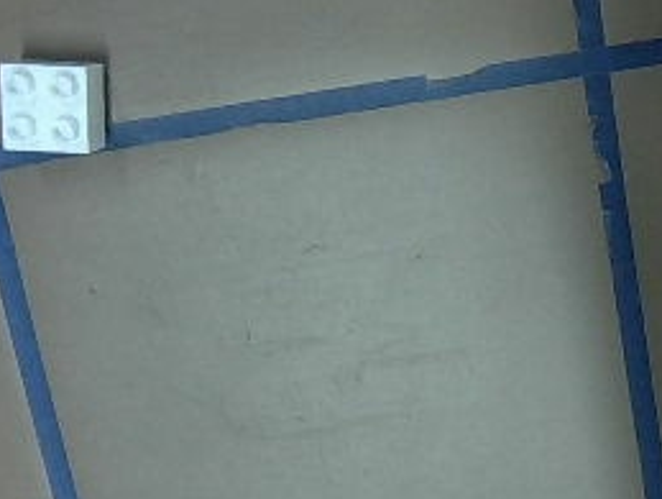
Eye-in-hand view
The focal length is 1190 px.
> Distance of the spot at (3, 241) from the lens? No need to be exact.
49 centimetres
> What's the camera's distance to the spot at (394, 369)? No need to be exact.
48 centimetres
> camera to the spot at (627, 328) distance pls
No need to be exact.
46 centimetres
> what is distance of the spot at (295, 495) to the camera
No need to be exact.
50 centimetres
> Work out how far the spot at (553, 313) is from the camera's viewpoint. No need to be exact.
46 centimetres
